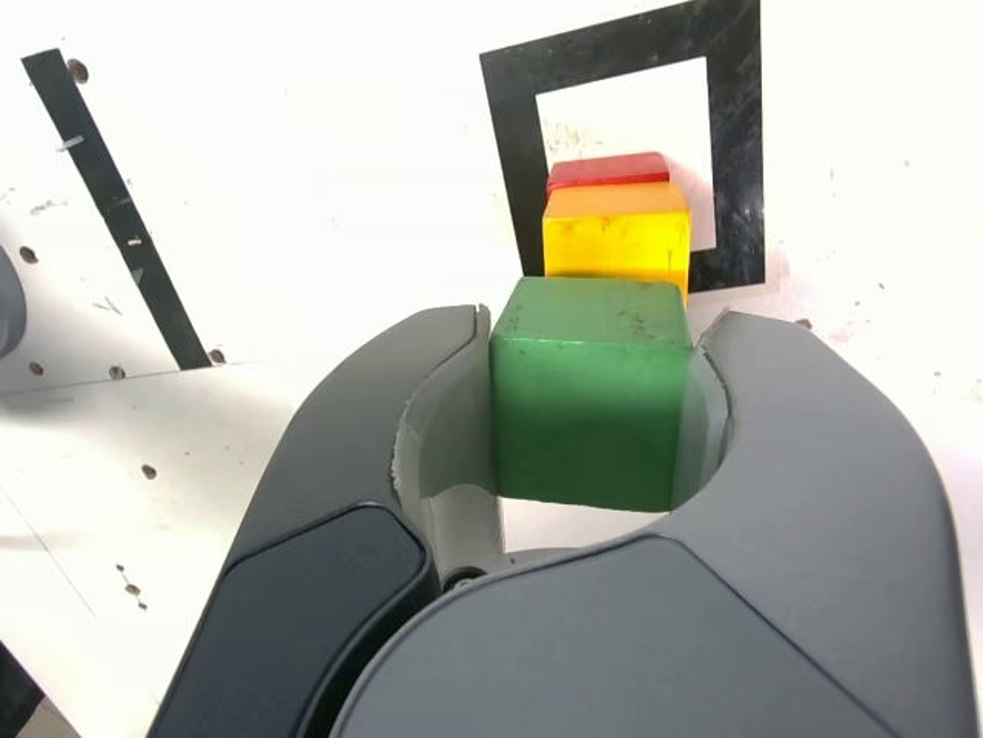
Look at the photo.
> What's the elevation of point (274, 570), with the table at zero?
It's 202 millimeters up.
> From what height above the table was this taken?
The camera is at 247 millimeters.
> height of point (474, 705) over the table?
It's 216 millimeters up.
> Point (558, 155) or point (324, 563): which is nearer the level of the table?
It's point (558, 155).
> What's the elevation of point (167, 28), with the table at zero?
It's 0 millimeters up.
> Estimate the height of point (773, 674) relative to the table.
It's 211 millimeters up.
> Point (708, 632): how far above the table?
Its height is 208 millimeters.
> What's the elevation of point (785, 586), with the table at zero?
Its height is 202 millimeters.
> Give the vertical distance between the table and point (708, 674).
Its height is 212 millimeters.
